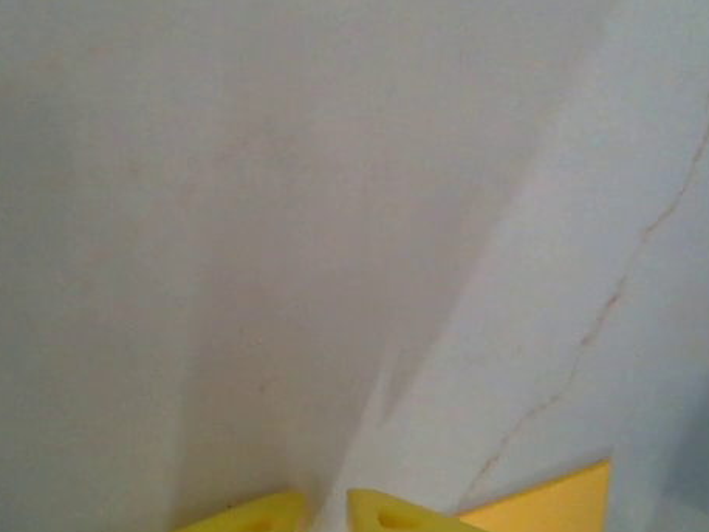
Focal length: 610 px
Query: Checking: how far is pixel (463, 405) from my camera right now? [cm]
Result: 10.9 centimetres
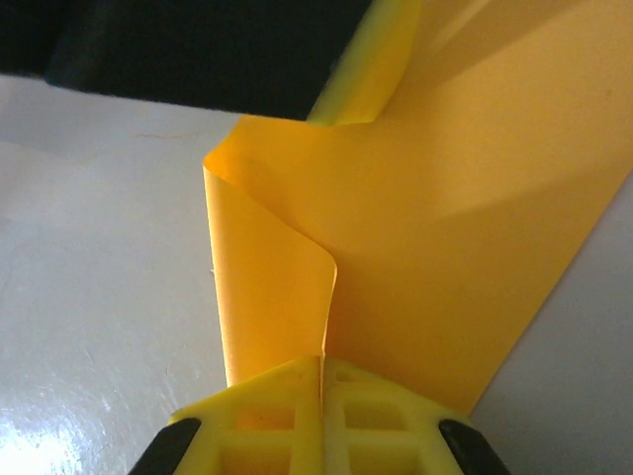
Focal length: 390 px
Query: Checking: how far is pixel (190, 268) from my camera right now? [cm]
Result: 12.8 centimetres
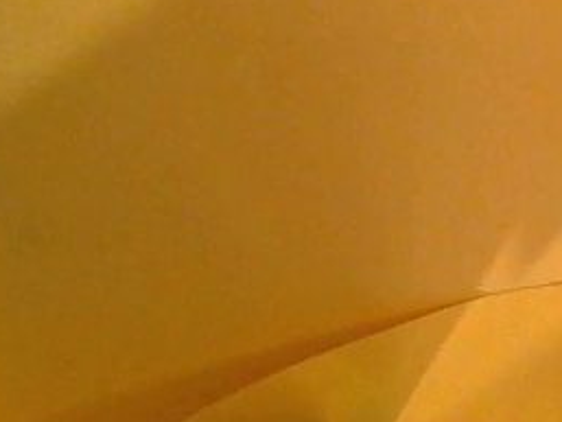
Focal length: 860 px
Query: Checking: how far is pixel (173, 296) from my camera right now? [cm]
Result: 7.4 centimetres
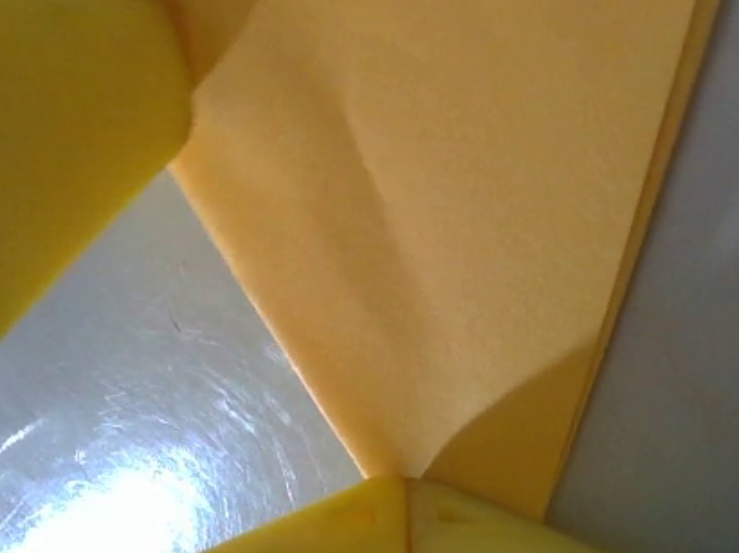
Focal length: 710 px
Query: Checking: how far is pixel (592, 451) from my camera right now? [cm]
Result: 7.3 centimetres
